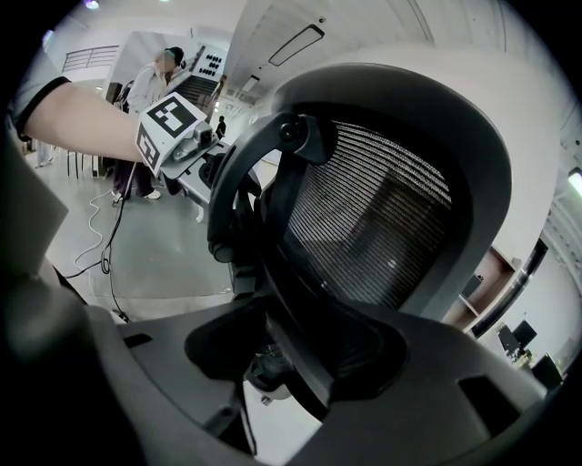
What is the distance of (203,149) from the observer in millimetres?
160

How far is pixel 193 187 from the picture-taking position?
0.16 meters
